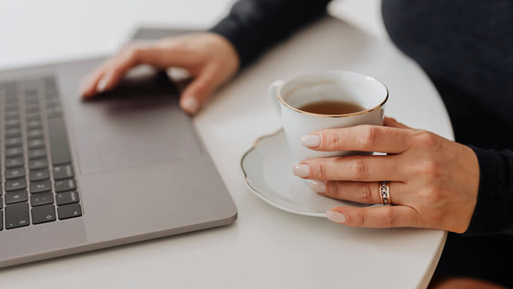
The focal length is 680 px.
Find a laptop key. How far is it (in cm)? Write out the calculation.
Position in the image: (58, 142)
Edges: (54, 117), (62, 164)
Size in pixels = sqrt((62 - 54)**2 + (164 - 117)**2) = 48 px
True size ~ 4.0 cm
Depth = focal length * true size / size in pixels = 680 * 4.0 / 48 = 56.7 cm
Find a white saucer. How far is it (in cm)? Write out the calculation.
Position in the image: (281, 178)
Edges: (248, 150), (325, 216)
Size in pixels = sqrt((325 - 248)**2 + (216 - 150)**2) = 101 px
True size ~ 7.7 cm
Depth = focal length * true size / size in pixels = 680 * 7.7 / 101 = 51.8 cm
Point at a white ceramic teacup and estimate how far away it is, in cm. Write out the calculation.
Position in the image: (326, 92)
Edges: (281, 115), (387, 91)
Size in pixels = sqrt((387 - 281)**2 + (115 - 91)**2) = 109 px
True size ~ 8.3 cm
Depth = focal length * true size / size in pixels = 680 * 8.3 / 109 = 51.8 cm
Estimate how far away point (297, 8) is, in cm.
77.2
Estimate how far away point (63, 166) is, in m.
0.543
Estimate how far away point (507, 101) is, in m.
0.625
